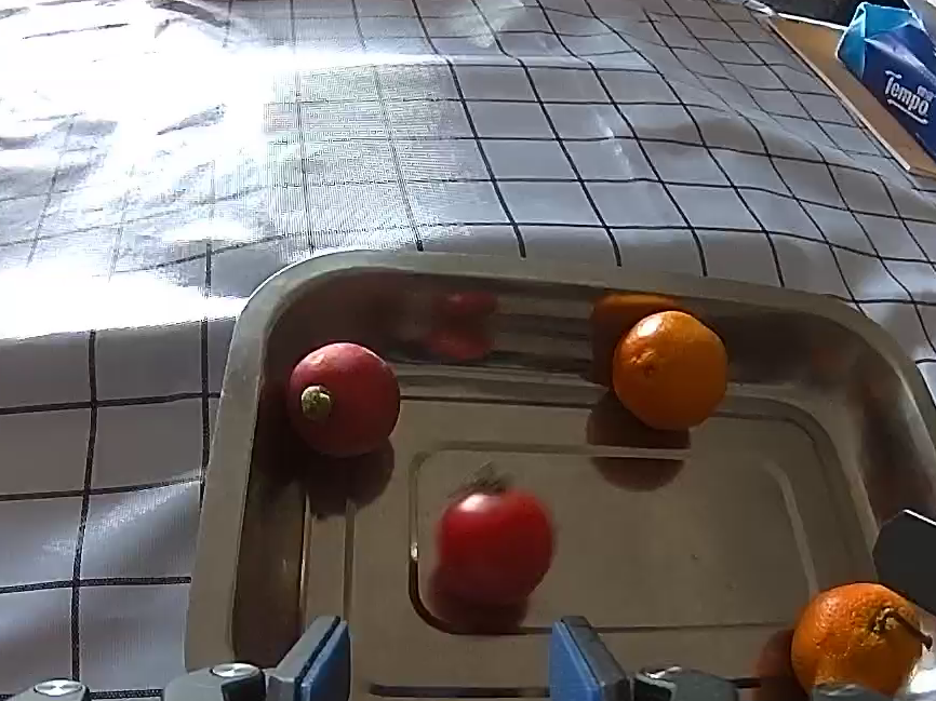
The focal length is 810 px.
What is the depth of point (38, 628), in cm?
21.1
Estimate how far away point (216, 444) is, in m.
0.22
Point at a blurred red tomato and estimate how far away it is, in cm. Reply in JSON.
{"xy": [493, 543], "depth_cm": 21.5}
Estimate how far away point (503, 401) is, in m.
0.28
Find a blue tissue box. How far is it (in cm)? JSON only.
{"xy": [934, 107], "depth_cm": 42.8}
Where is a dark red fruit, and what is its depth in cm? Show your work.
Location: (344, 399)
Edge pixels: (330, 344), (358, 456)
Size in the image = √((358 - 330)² + (456 - 344)²) = 115 px
True size ≈ 3.5 cm
Distance = focal length × true size / size in the image = 810 × 3.5 / 115 = 24.7 cm
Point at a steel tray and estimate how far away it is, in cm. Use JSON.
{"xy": [222, 500], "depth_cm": 20.9}
